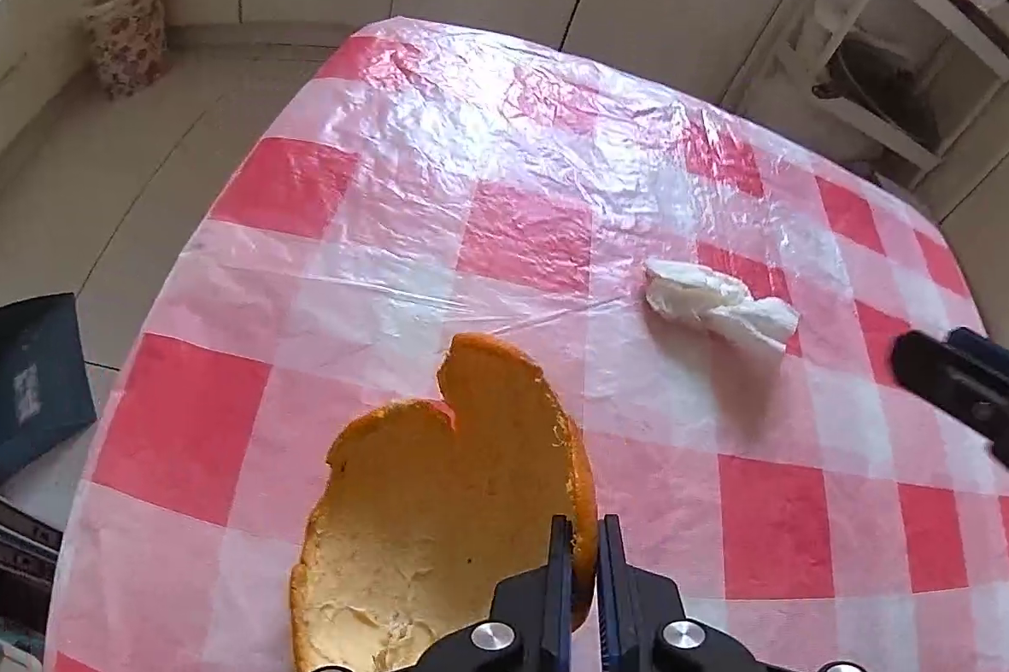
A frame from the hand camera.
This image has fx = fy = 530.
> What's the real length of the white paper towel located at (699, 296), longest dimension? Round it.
7 cm.
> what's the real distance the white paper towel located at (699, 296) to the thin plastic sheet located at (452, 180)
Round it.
12 cm.
